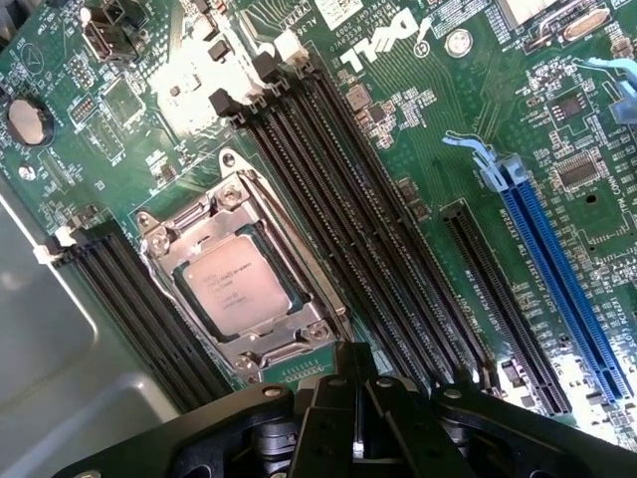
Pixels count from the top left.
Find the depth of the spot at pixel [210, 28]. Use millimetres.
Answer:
144 millimetres
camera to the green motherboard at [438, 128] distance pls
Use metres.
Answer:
0.133 metres
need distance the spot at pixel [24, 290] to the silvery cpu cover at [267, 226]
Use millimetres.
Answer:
129 millimetres
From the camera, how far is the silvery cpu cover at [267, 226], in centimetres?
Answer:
15.9 centimetres
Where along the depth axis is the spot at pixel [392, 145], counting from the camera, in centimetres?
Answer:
13.9 centimetres
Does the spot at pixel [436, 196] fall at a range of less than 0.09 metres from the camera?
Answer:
no
